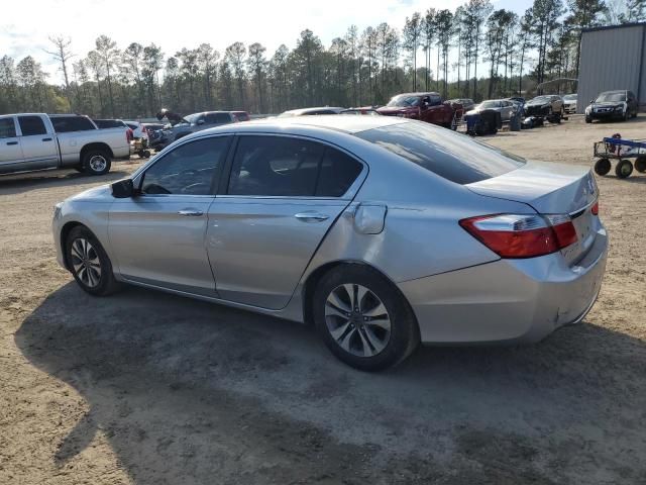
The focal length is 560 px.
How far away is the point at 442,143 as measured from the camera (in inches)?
150

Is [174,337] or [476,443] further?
[174,337]

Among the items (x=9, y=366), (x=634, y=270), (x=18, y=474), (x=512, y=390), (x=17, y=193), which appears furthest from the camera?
(x=17, y=193)

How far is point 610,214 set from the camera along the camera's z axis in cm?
761

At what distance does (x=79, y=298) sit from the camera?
523 centimetres

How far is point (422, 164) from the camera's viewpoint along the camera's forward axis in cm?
334

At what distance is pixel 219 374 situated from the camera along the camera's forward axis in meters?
3.65

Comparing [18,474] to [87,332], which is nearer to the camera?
[18,474]

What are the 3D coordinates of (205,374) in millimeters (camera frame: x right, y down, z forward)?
(-775, 868, 3658)

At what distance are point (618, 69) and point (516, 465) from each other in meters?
40.6

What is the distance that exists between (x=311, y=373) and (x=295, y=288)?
56 centimetres

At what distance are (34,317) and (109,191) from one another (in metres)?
1.27

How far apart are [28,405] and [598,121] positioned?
33719mm

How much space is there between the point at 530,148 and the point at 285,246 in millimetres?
16739

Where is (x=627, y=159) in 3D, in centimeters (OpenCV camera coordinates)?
(594, -162, 1084)

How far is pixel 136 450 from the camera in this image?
2.86 meters

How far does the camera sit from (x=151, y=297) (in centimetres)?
514

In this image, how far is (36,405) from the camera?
11.0 ft

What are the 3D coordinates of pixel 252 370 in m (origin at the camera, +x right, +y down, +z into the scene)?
(-0.47, 0.85, 3.69)

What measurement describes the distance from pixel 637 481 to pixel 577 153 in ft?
48.6

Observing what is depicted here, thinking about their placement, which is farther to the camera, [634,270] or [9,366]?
[634,270]

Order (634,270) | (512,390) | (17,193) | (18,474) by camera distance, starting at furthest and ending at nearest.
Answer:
(17,193)
(634,270)
(512,390)
(18,474)

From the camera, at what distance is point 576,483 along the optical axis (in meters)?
2.46
